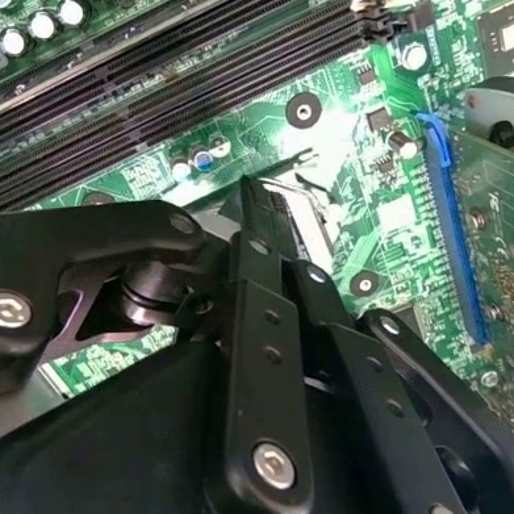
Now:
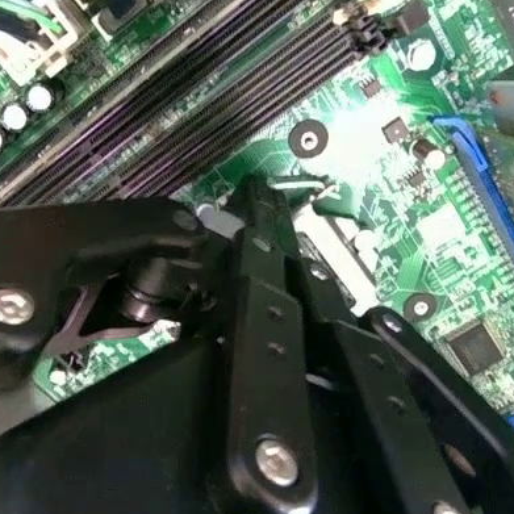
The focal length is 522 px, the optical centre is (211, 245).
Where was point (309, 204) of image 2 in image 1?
[292, 171]
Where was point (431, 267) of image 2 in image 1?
[381, 249]
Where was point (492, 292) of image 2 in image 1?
[426, 280]
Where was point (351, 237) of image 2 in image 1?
[321, 208]
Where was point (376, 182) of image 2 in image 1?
[352, 162]
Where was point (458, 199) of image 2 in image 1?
[415, 191]
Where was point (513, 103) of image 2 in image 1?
[487, 107]
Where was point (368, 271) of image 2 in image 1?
[329, 242]
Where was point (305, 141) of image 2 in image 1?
[300, 111]
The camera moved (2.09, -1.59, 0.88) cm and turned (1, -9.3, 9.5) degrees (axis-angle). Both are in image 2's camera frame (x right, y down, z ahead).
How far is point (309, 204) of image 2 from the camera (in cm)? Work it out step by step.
Same point in image 1: (292, 171)
Lens distortion: small
With the camera's turn undone = (292, 171) rotated by (-1, 9.3, -9.5) degrees = (368, 158)
Disparity in x = 368 - 309 = 59 px
Pixels from centre = 368 - 211 = 157 px
Depth = (focal length · move right - pixels from centre · move ahead) / disparity = (522 · 2.09 - 157 · 0.88) / 59 = (1090.98 - 138.16) / 59 = 952.82 / 59 = 16.1 cm
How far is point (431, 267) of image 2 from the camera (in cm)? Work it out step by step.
Same point in image 1: (381, 249)
Lens distortion: small
With the camera's turn undone = (381, 249) rotated by (-1, 9.3, -9.5) degrees = (479, 221)
Disparity in x = 479 - 431 = 48 px
Pixels from centre = 479 - 211 = 268 px
Depth = (focal length · move right - pixels from centre · move ahead) / disparity = (522 · 2.09 - 268 · 0.88) / 48 = (1090.98 - 235.84) / 48 = 855.14 / 48 = 17.8 cm
